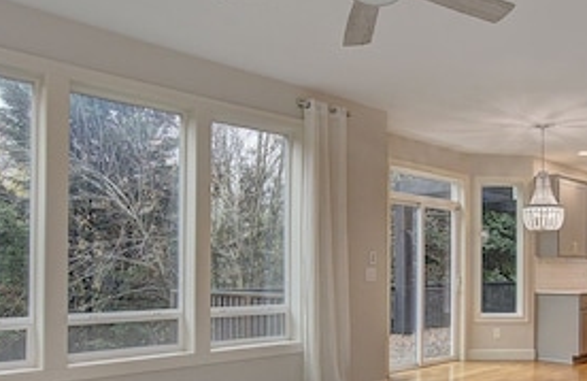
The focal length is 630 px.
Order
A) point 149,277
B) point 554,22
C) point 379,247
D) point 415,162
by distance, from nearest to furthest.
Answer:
point 554,22 → point 149,277 → point 379,247 → point 415,162

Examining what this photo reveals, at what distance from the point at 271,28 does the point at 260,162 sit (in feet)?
4.28

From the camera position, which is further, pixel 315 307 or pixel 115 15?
pixel 315 307

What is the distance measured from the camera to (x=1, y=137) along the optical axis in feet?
13.5

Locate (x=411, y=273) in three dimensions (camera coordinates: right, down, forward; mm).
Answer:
(1427, 1003, 7333)

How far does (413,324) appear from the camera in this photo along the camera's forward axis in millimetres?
7318

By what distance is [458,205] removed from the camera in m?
7.84

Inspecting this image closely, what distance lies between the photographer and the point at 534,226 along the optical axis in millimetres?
6802

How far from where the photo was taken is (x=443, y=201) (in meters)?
7.67

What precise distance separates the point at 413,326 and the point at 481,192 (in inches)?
80.2

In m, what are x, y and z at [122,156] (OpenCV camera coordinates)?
(-1.14, -0.21, 4.57)

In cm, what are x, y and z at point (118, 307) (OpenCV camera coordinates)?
(-117, 82, 443)

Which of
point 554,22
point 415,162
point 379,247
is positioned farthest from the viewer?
point 415,162

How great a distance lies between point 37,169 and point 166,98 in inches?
40.3

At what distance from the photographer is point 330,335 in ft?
17.2

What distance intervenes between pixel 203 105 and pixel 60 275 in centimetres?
160

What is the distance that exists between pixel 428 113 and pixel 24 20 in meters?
3.55

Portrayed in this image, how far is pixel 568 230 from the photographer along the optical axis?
26.8 ft

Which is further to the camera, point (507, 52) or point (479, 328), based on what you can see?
point (479, 328)

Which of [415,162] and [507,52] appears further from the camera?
[415,162]

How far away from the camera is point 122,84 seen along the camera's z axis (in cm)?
448

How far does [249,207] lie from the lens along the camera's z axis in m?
5.18

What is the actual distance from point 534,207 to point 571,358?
2.21 metres
